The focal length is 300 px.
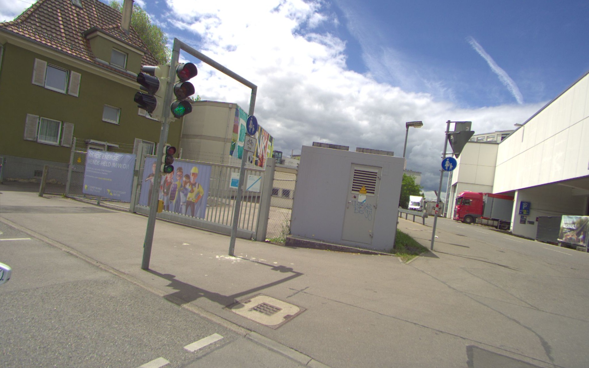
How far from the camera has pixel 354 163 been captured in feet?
28.9

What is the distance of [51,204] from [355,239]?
10.1 metres

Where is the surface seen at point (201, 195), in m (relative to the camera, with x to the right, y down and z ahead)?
(-3.00, 0.10, 9.64)

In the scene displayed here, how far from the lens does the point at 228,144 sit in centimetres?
3510

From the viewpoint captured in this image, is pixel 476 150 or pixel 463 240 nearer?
pixel 463 240

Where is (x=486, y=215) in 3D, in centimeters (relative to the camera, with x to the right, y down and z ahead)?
(2280, 269, 3625)

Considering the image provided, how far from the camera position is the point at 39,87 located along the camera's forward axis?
15.6m

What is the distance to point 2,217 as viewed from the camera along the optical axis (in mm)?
7311

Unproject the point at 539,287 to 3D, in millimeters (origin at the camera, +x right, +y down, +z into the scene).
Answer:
(4992, 1872, 6213)

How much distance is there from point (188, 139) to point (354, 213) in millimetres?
32546

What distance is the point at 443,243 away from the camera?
1048 centimetres

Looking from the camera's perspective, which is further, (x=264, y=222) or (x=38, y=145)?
(x=38, y=145)

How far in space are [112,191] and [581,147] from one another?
1064 inches

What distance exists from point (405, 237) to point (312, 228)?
3.82 m

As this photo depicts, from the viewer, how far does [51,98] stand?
16.0m

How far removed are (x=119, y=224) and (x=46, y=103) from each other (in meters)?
12.2

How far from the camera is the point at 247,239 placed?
8.87m

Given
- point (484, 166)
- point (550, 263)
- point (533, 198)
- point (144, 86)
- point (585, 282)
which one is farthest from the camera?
point (484, 166)

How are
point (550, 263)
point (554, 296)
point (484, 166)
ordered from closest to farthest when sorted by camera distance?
point (554, 296) < point (550, 263) < point (484, 166)

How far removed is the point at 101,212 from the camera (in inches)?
391

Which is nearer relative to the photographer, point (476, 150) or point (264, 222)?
point (264, 222)

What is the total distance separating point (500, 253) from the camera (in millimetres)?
9844

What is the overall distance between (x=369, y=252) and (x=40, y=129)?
1728 centimetres
